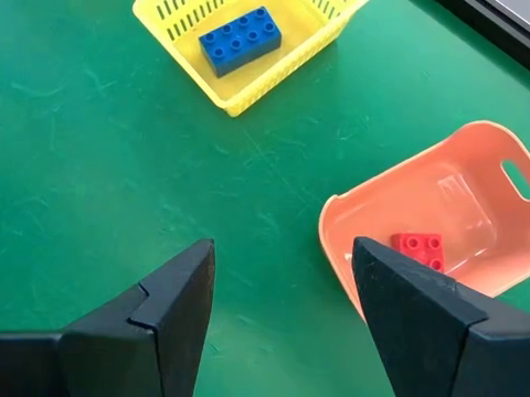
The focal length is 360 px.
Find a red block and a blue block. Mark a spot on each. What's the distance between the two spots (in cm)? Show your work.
Red block: pixel (419, 246), depth ~ 27.0 cm
Blue block: pixel (246, 38), depth ~ 29.8 cm
Offset across the image ~ 21.4 cm
Depth offset = 29.8 - 27.0 = 2.8 cm
Total distance = sqrt(offset across the image**2 + depth offset**2) = sqrt(21.4**2 + 2.8**2) = 21.6 cm
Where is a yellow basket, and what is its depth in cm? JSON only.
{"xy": [178, 20], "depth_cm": 30.2}
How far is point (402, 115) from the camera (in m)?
0.32
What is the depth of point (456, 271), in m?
0.28
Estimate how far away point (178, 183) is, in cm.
30.2
